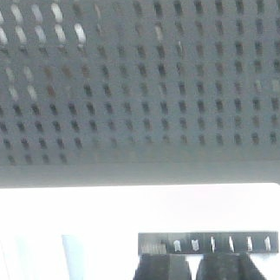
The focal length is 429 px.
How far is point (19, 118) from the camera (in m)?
0.383
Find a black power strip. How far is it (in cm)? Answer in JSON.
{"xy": [207, 242], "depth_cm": 39.0}
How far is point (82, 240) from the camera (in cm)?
128.7
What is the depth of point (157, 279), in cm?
9.8
